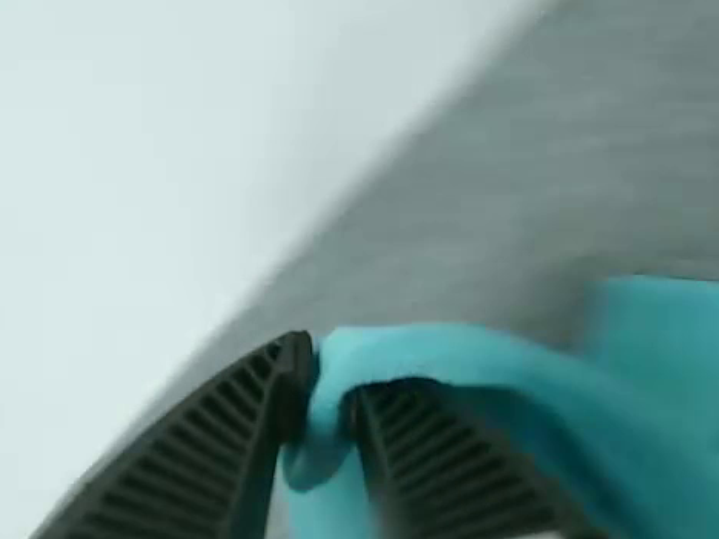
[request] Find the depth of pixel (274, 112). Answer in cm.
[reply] 46.3 cm.
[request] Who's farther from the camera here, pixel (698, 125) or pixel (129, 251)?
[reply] Pixel (129, 251).
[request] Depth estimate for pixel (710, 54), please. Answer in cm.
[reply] 41.1 cm.
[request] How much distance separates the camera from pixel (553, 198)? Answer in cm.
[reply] 41.3 cm.
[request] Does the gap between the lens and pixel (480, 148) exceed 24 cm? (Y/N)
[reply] Y.
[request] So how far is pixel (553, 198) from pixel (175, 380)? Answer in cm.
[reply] 29.2 cm.
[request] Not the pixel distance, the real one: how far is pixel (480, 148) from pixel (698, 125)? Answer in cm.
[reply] 13.5 cm.
